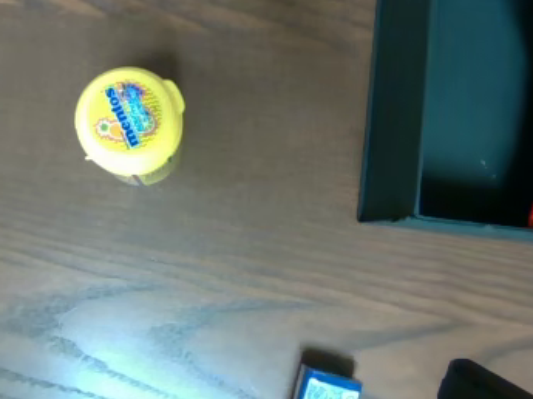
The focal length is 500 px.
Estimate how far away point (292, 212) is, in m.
0.352
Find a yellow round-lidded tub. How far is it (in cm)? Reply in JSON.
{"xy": [130, 105], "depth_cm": 25.7}
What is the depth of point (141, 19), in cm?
35.5
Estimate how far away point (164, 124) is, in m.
0.259
